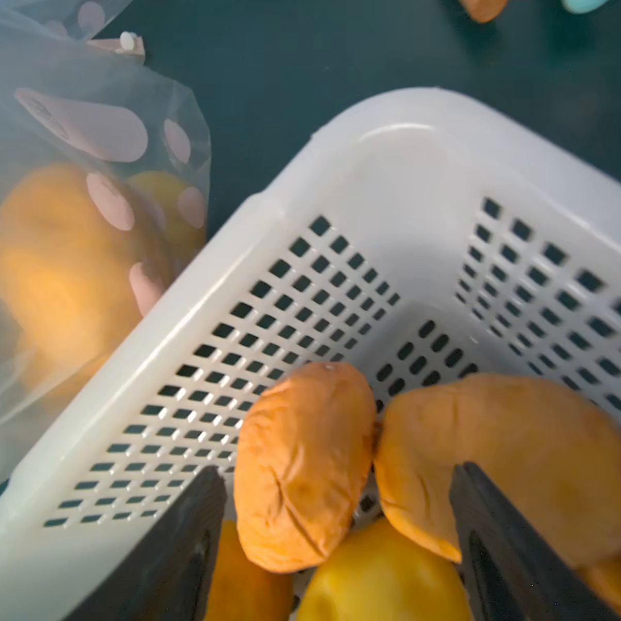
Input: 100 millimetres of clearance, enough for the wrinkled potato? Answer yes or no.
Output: Yes
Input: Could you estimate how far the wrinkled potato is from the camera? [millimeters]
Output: Roughly 124 millimetres.
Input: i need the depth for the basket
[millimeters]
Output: Roughly 115 millimetres.
